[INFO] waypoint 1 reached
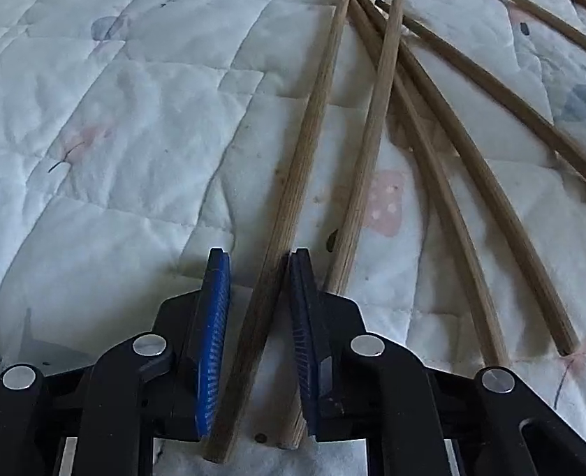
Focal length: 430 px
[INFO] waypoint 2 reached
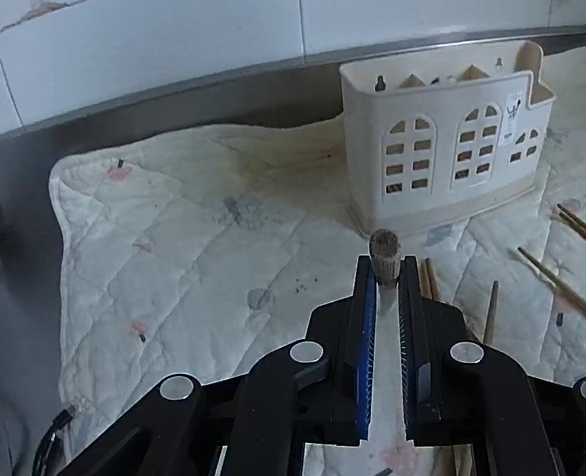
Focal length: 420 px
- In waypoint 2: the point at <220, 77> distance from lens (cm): 39.7
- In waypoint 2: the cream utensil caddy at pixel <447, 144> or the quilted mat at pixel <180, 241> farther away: quilted mat
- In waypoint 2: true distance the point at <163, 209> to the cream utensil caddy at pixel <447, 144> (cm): 28.8
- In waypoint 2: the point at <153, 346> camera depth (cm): 32.1
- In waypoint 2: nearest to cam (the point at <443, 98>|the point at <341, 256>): point at <443, 98>
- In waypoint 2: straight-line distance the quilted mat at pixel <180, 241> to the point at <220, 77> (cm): 16.4
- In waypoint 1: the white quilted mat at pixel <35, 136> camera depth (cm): 15.5
